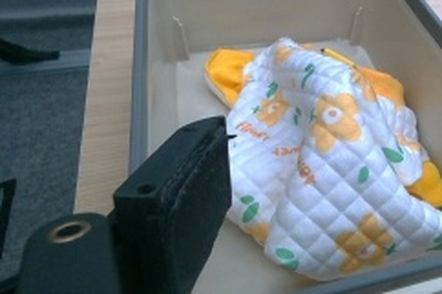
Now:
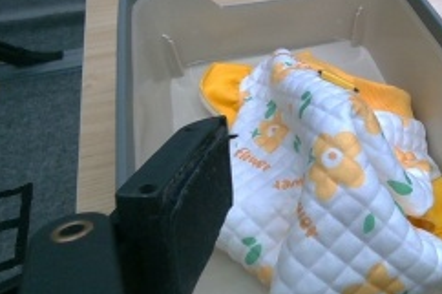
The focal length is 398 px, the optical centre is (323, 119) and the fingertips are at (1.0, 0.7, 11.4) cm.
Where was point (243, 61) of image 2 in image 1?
[247, 49]
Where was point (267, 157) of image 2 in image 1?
[267, 130]
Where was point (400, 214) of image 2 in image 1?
[392, 172]
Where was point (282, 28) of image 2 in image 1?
[285, 23]
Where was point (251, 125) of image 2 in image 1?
[252, 102]
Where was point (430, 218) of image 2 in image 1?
[418, 191]
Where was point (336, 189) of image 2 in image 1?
[335, 142]
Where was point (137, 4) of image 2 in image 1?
out of view
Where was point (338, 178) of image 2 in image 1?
[337, 132]
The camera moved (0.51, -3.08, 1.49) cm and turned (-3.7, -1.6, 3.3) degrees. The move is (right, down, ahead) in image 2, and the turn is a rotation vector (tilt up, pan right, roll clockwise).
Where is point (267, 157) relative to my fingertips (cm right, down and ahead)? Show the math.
Same point in image 1: (267, 130)
Lens distortion: small
Without the rotation = (267, 130) rotated by (3.7, 1.6, -3.3) degrees = (278, 107)
Disparity in y = 107 − 157 = -50 px
Pixels from centre = 107 − 119 = -12 px
Depth = (focal length × move down − pixels from centre × move ahead) ÷ disparity = (398 × (-3.08) − (-12) × 1.49) ÷ (-50) = (-1225.84 − (-17.88)) ÷ (-50) = -1207.96 ÷ (-50) = 24.2 cm
Right of the camera = (x − centre x) × depth ÷ focal length = (267 − 323) × 24.2 ÷ 398 = -3.4 cm
Down from the camera = (y − centre y) × depth ÷ focal length = (157 − 119) × 24.2 ÷ 398 = 2.3 cm
Offset = (right, down, depth) − fingertips = (-3.4, 2.3, 24.2) − (1.0, 0.7, 11.4) = (-4.4, 1.6, 12.8) cm
Would closing now pinch that exact spot? no
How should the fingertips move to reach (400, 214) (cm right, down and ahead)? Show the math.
Same point in image 1: (392, 172)
Lens distortion: small
Without the rotation = (392, 172) rotated by (3.7, 1.6, -3.3) degrees = (405, 142)
Disparity in y = 142 − 214 = -72 px
Pixels from centre = 142 − 119 = 23 px
Depth = (focal length × move down − pixels from centre × move ahead) ÷ disparity = (398 × (-3.08) − 23 × 1.49) ÷ (-72) = (-1225.84 − 34.27) ÷ (-72) = -1260.11 ÷ (-72) = 17.5 cm
Right of the camera = (x − centre x) × depth ÷ focal length = (400 − 323) × 17.5 ÷ 398 = 3.4 cm
Down from the camera = (y − centre y) × depth ÷ focal length = (214 − 119) × 17.5 ÷ 398 = 4.2 cm
Offset = (right, down, depth) − fingertips = (3.4, 4.2, 17.5) − (1.0, 0.7, 11.4) = (2.4, 3.5, 6.1) cm
Would closing now pinch that exact spot? no
